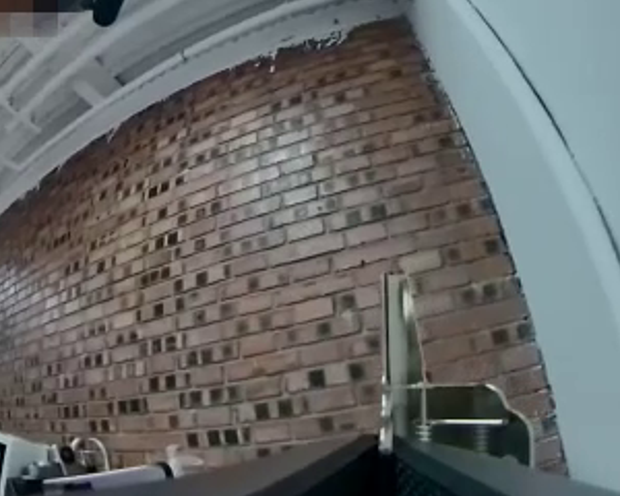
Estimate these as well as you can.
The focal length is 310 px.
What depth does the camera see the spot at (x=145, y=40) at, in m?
Maybe 1.59m.
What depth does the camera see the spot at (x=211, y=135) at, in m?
Maybe 1.22m.
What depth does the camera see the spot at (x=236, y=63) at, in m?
Maybe 1.37m.
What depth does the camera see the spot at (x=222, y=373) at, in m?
Maybe 0.86m.
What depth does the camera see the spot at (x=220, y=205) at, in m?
Maybe 1.07m.
